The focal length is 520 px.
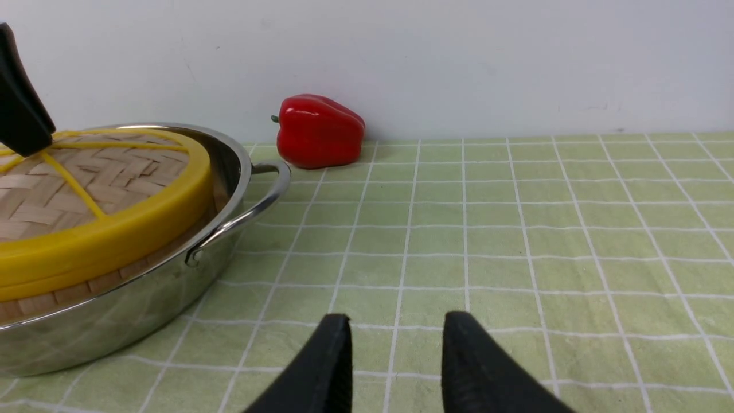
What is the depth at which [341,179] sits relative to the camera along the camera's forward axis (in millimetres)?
520

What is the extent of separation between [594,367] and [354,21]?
1.227 feet

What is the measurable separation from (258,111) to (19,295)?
0.351 m

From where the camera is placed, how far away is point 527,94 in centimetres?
52.9

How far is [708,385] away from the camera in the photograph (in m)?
0.282

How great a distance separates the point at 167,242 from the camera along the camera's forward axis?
0.322m

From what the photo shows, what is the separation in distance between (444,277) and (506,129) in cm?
24.1

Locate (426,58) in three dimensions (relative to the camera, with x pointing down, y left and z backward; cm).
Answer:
(-15.7, -4.9, -52.0)

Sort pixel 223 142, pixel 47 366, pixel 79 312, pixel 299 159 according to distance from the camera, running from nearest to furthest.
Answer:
pixel 79 312
pixel 47 366
pixel 223 142
pixel 299 159

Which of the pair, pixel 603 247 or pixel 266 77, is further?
pixel 266 77

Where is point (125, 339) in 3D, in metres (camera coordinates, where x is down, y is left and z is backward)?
(0.078, 0.159, -0.330)

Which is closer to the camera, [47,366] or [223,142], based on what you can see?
[47,366]

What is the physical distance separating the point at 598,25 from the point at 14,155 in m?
0.482

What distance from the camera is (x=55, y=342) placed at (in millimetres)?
292

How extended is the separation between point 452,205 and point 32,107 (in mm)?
317

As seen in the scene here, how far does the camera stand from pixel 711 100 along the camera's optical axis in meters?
0.510

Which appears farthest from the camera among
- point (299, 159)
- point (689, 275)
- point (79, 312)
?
point (299, 159)

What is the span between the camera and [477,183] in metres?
0.488

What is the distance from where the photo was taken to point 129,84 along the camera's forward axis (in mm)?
579

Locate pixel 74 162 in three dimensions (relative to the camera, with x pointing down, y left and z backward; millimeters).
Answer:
(-36, 200, -344)

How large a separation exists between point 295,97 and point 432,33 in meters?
0.147

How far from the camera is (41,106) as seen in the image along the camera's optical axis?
0.332 meters

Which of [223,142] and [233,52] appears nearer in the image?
[223,142]
